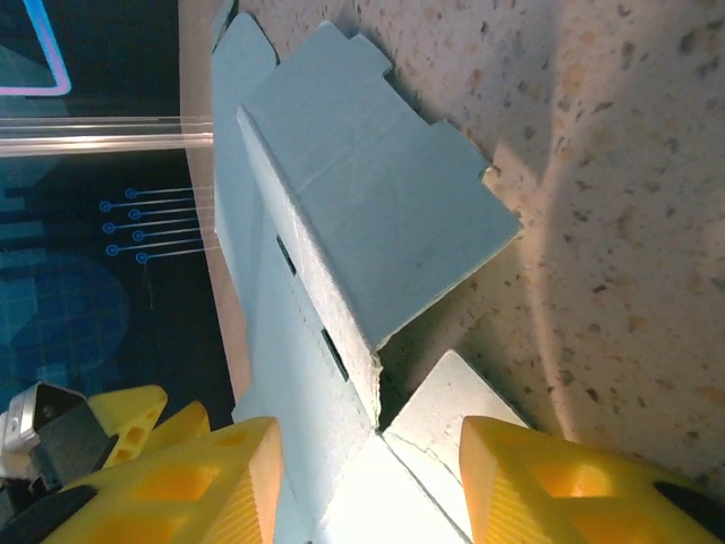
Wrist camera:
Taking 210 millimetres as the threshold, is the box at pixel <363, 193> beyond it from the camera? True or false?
False.
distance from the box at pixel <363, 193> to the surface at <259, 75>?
147 millimetres.
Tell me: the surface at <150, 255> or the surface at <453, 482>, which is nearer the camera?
The surface at <453, 482>.
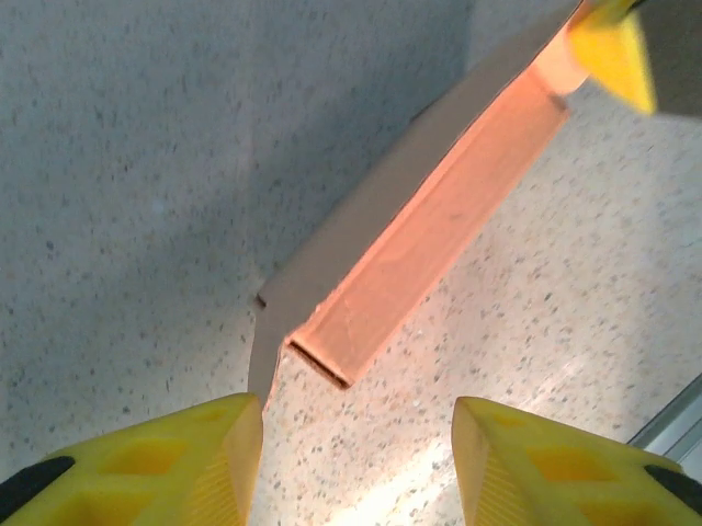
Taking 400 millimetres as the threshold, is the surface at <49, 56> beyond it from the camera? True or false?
False.
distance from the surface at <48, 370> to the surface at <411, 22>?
317 millimetres.
